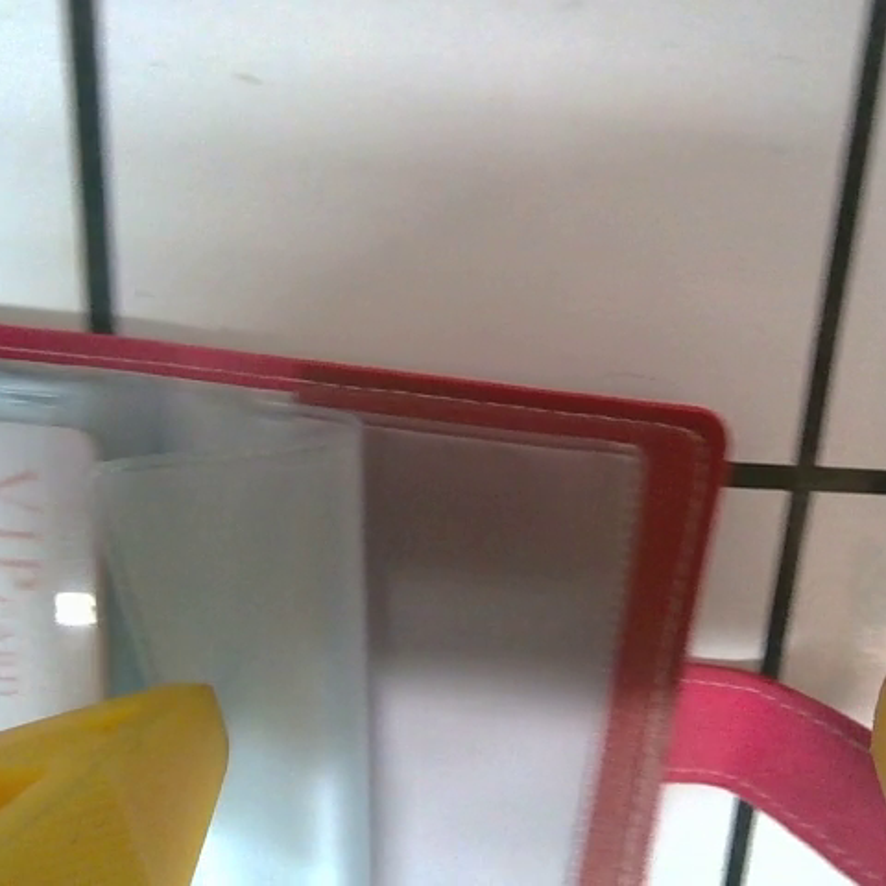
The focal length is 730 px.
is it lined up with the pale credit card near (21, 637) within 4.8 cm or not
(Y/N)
N

